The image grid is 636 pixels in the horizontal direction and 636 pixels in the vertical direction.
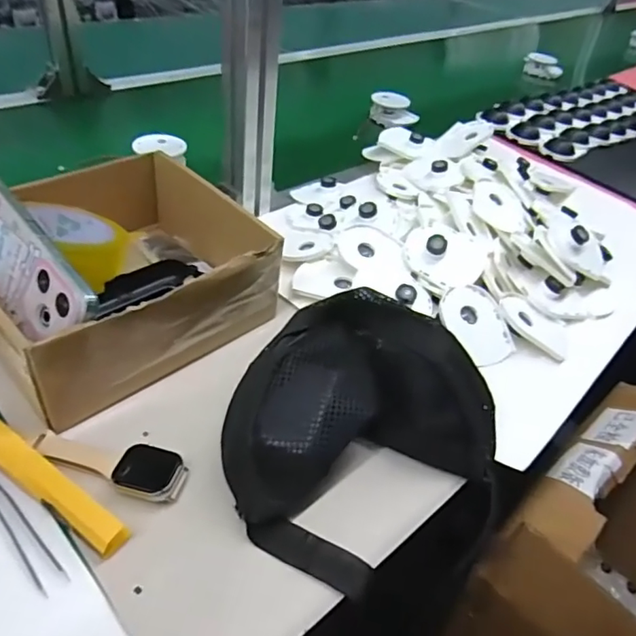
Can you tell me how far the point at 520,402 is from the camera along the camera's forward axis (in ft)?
1.464

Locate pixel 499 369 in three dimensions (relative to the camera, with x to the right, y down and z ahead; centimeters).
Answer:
(15.9, 4.6, 47.1)

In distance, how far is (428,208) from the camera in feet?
1.949

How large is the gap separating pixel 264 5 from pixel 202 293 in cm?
27.5

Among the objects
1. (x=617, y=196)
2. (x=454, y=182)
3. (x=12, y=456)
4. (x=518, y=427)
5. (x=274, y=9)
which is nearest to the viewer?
(x=12, y=456)

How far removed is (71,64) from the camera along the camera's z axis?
2.691 ft

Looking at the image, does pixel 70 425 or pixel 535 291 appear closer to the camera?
pixel 70 425

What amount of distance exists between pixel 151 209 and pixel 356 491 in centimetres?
36.0

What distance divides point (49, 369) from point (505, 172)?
0.523 metres

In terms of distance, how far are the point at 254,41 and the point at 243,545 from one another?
0.423 metres

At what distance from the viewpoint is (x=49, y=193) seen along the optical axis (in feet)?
1.587

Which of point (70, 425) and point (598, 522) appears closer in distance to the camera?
point (70, 425)

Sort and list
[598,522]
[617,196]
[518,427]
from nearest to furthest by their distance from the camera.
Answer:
[518,427] < [598,522] < [617,196]

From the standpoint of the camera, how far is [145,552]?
32.0cm

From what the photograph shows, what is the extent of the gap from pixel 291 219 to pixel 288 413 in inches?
12.63

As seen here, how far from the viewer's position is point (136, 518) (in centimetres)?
33.4

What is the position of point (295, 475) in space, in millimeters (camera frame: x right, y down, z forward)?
(-14, 98, 335)

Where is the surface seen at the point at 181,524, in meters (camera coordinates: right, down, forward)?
(-0.085, 0.128, 0.334)

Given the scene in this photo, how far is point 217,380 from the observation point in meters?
0.419

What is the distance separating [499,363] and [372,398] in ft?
0.566

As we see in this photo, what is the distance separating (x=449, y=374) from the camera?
385mm

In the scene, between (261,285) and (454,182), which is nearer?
(261,285)

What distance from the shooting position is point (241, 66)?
1.648 feet
